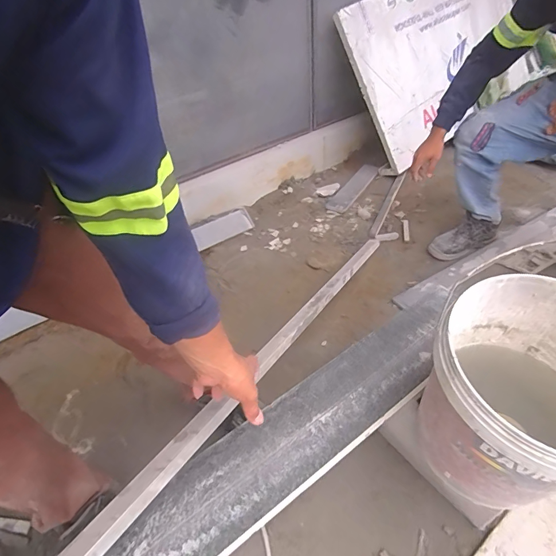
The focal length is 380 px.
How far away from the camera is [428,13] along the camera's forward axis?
1.76 m

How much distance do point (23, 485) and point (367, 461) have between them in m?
0.71

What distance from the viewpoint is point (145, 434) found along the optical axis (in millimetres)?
1034

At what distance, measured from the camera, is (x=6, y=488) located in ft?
2.00

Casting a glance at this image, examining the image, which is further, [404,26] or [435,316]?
[404,26]

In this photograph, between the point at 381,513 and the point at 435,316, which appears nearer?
the point at 381,513

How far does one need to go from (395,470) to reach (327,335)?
41.4 centimetres

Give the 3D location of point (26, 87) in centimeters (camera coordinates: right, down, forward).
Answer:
(-15.7, -11.9, 23.7)

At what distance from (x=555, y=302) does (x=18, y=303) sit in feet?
2.82

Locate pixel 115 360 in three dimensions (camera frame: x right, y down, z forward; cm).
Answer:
(-51.2, 26.0, 120.5)

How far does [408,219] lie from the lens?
161.3 centimetres

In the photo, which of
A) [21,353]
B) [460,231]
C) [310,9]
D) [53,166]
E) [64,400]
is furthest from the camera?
[310,9]

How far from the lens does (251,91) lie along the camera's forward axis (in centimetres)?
192.4

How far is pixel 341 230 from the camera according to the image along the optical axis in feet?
5.14

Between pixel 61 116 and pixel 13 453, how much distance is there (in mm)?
556

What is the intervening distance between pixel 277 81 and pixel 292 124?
0.21 meters

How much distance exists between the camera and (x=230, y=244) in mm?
1584

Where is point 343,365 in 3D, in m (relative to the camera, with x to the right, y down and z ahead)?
(0.150, 0.200, 0.872)

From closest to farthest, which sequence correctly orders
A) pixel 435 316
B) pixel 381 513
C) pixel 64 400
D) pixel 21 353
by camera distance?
pixel 381 513 < pixel 435 316 < pixel 64 400 < pixel 21 353

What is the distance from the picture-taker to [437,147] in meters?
1.17

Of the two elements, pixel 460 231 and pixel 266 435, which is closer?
pixel 266 435

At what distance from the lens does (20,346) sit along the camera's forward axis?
125.3cm

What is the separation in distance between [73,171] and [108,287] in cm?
32.1
